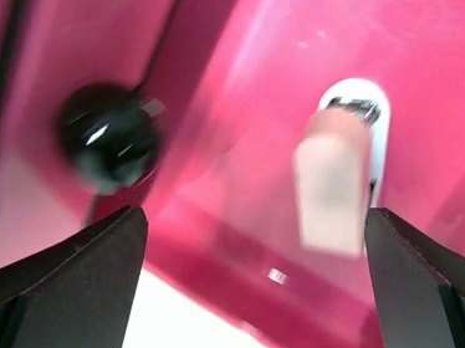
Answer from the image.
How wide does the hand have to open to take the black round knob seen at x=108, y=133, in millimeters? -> 23 millimetres
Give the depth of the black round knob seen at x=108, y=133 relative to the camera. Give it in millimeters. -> 124 millimetres
